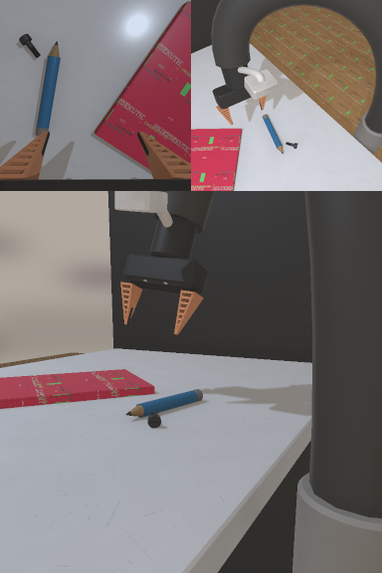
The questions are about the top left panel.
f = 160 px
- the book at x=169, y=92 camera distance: 25.7 centimeters
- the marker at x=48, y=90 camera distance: 21.7 centimeters
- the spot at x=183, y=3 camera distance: 25.9 centimeters
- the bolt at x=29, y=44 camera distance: 21.1 centimeters
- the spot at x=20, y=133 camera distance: 23.3 centimeters
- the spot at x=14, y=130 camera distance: 23.1 centimeters
